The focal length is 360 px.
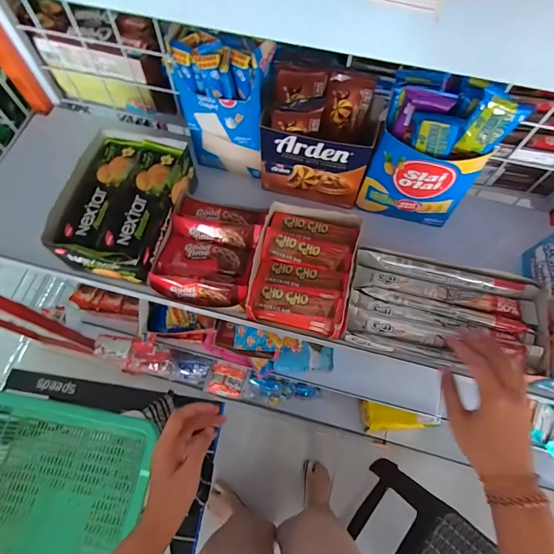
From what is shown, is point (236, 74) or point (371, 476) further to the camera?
point (371, 476)

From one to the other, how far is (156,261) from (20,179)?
342mm

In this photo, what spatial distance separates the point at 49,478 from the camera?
0.703 m

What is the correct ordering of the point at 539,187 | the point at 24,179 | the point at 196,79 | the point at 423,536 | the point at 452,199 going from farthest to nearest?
the point at 423,536 > the point at 24,179 > the point at 539,187 > the point at 452,199 > the point at 196,79

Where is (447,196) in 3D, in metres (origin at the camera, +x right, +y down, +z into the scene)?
(0.219, -0.103, 0.466)

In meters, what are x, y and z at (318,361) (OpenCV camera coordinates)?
(0.088, 0.182, 0.779)

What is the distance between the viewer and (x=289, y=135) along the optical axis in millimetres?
444

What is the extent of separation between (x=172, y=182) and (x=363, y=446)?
1.098 metres

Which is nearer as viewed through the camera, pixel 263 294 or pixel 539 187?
pixel 263 294

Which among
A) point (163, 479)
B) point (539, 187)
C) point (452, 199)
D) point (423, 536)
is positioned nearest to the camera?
point (163, 479)

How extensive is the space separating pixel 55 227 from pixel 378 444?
3.715ft

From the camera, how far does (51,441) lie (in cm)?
71.6

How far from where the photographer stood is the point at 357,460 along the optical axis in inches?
47.64

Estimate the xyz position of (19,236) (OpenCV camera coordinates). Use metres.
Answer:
(-0.458, -0.072, 0.645)

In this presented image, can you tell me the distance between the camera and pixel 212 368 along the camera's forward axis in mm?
1016

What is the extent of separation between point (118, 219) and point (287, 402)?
85.6 cm

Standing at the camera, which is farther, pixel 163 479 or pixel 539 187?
pixel 539 187

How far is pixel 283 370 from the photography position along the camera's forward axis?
79.7cm

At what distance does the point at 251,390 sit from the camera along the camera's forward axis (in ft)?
3.432

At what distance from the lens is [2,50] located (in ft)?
1.706

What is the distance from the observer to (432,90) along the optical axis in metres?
0.383

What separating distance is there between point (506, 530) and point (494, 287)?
0.265 m

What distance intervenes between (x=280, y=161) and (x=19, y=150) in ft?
1.454
